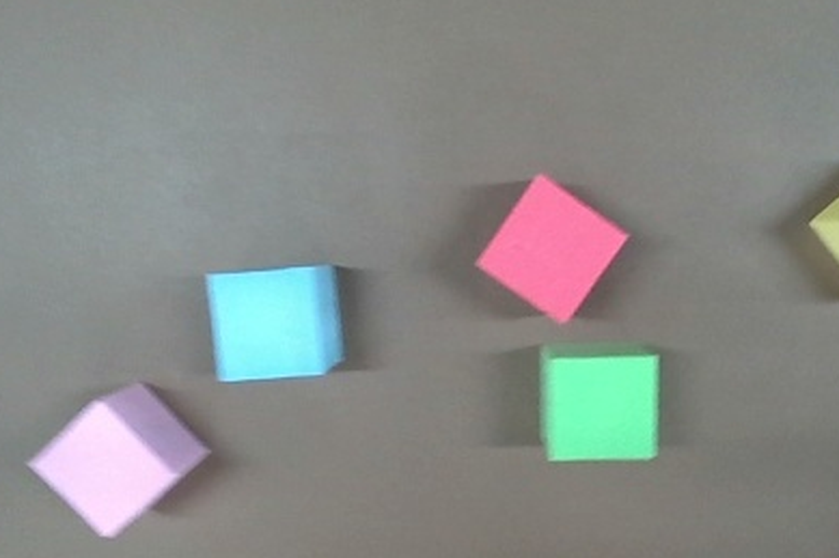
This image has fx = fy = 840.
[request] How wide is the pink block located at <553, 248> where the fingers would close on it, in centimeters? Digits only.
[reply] 5.9
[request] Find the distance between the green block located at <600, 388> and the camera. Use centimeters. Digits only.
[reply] 47.5
